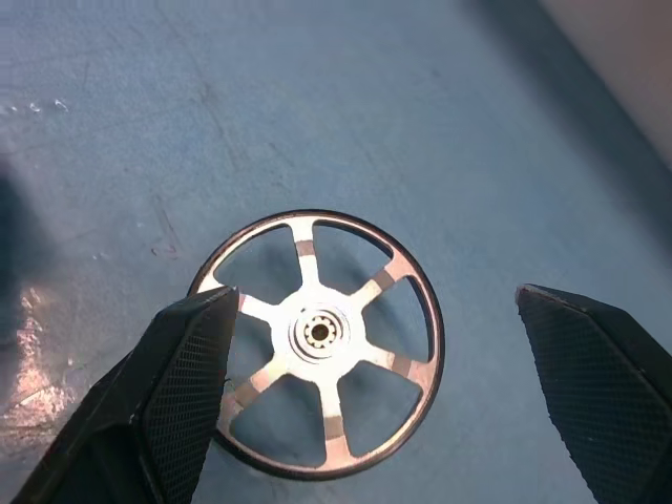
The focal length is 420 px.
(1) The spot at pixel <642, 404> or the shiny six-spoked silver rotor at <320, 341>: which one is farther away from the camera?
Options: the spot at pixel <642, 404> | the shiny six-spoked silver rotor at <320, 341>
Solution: the shiny six-spoked silver rotor at <320, 341>
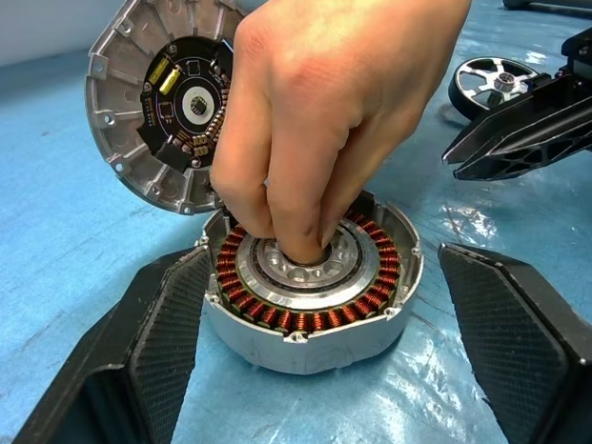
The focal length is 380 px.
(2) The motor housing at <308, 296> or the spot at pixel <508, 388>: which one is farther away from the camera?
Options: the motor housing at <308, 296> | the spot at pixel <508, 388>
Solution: the motor housing at <308, 296>
